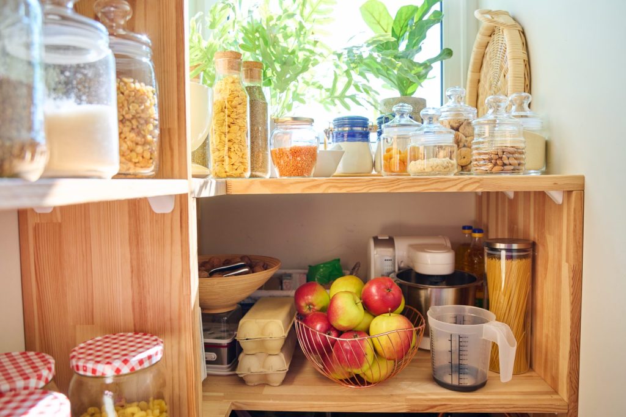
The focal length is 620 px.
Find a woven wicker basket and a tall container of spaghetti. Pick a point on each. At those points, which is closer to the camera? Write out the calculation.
Woven wicker basket: at (497, 59), depth ≈ 149.6 cm
Tall container of spaghetti: at (511, 293), depth ≈ 130.5 cm
Depths: 130.5 < 149.6
Answer: tall container of spaghetti
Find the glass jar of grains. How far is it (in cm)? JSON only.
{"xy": [230, 119], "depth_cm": 125.1}
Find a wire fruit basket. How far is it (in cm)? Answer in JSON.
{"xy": [361, 352], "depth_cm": 122.3}
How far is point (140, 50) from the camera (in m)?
0.90
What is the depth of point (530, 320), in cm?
133.2
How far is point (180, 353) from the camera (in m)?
1.02
